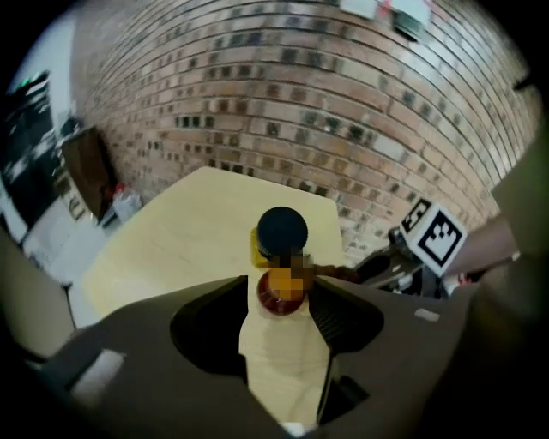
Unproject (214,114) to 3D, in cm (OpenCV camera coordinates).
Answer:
(-23.4, -38.5, 38.2)

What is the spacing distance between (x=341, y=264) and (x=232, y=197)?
1.216 ft

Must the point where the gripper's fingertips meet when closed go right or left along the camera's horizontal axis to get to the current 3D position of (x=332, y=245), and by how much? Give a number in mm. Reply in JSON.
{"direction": "right", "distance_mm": 142}

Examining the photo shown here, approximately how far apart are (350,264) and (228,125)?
1.008 meters

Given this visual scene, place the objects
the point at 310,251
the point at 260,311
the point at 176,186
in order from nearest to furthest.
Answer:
the point at 260,311
the point at 310,251
the point at 176,186

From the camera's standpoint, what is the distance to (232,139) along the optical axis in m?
0.435

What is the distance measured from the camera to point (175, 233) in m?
0.272

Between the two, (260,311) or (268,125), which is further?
(268,125)

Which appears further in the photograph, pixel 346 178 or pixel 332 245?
pixel 346 178

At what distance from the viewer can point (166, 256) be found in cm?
22.7

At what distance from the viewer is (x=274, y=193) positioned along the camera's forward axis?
18.11 inches

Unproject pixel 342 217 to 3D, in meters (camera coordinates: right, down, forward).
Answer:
(0.297, 0.003, 0.543)

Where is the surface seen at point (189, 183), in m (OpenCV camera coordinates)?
(-0.331, -0.128, 0.428)

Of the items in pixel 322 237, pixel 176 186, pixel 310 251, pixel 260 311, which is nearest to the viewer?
pixel 260 311

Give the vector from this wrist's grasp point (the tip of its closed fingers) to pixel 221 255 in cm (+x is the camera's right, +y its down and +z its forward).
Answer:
(-12.6, 3.0, 15.0)

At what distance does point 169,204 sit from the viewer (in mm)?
334

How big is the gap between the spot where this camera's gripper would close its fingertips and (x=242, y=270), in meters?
0.163

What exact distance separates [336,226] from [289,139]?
0.325 m

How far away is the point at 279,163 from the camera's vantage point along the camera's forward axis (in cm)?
45.9

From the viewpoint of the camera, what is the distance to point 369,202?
460mm

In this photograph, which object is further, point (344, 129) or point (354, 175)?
point (354, 175)

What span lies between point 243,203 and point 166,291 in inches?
11.78

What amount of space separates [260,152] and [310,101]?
0.239 m

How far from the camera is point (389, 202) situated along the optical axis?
432 millimetres

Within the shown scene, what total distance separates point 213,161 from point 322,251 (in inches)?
22.03

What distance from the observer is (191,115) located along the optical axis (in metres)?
0.393

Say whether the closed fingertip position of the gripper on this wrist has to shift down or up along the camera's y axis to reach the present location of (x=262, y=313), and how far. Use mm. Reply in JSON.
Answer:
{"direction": "down", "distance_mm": 114}
